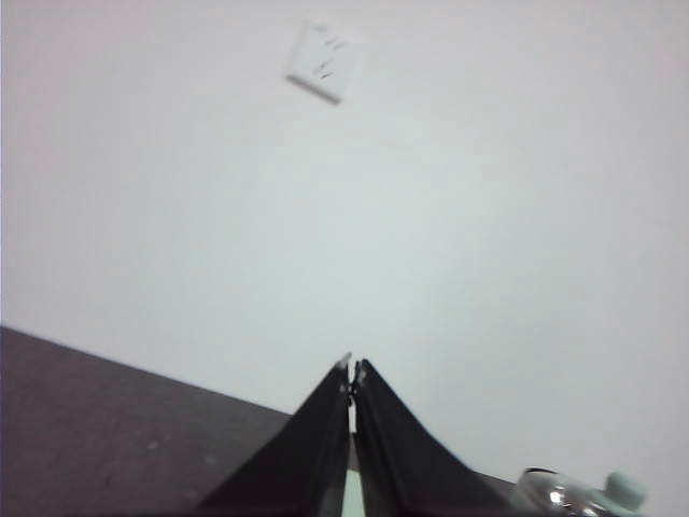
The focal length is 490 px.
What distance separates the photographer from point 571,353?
0.90 meters

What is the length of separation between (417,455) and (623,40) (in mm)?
980

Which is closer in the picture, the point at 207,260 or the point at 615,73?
the point at 207,260

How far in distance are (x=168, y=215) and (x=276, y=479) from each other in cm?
68.4

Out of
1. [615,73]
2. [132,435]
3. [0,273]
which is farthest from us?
[615,73]

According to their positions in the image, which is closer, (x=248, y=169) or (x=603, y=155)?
(x=248, y=169)

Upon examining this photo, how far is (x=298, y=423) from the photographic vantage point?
8.9 centimetres

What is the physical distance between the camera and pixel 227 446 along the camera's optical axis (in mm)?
607

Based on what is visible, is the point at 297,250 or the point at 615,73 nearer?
the point at 297,250

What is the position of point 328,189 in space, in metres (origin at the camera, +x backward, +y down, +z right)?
(-0.754, -0.109, -0.037)

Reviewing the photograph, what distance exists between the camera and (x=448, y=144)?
791mm

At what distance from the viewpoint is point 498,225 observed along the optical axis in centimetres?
83.0

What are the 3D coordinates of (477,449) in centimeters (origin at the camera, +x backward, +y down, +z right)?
(-87.6, 34.0, 22.3)

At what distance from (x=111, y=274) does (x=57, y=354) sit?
0.412 feet

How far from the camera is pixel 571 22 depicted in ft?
2.68

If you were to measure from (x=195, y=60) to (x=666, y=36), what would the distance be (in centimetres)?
80.5

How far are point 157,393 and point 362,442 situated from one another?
0.64 metres

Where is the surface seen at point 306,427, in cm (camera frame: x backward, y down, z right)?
(-8.8, 3.0, -0.8)

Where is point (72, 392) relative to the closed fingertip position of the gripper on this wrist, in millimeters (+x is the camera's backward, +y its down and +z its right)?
(-457, 128, -331)

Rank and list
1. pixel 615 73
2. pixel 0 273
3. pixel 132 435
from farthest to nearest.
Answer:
pixel 615 73 → pixel 0 273 → pixel 132 435

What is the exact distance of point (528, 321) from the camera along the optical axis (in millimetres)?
867

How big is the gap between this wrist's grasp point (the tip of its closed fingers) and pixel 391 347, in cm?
69.6

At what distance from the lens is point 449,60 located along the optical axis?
0.77 m

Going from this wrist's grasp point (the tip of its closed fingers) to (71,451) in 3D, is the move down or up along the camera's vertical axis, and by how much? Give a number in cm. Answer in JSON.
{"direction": "down", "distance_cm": 15.6}

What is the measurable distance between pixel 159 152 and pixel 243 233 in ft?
0.53

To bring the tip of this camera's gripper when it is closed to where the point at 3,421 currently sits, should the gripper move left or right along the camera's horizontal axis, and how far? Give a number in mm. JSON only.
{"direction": "left", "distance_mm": 339}

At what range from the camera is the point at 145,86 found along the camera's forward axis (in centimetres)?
68.0
